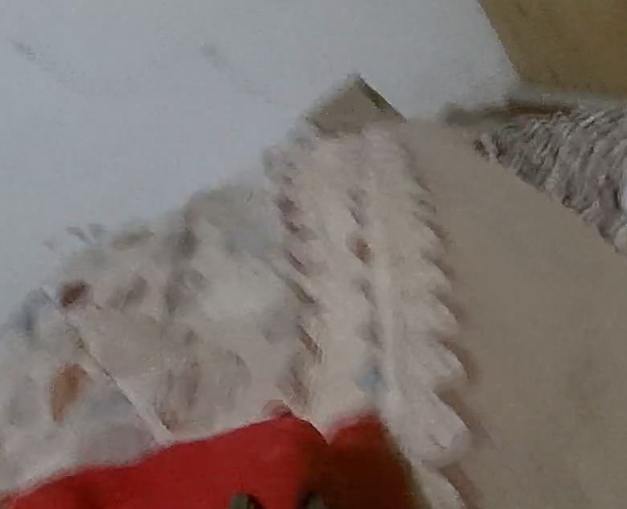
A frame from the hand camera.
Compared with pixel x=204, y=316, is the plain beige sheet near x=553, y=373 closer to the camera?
yes
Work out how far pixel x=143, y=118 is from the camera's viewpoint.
Its depth is about 138.3 centimetres.
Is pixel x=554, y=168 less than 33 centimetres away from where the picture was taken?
no
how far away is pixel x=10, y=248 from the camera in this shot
145.6 centimetres or so.
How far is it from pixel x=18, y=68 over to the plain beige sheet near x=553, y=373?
About 145.1 centimetres.
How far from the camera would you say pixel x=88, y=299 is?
Depth: 64.6 centimetres.
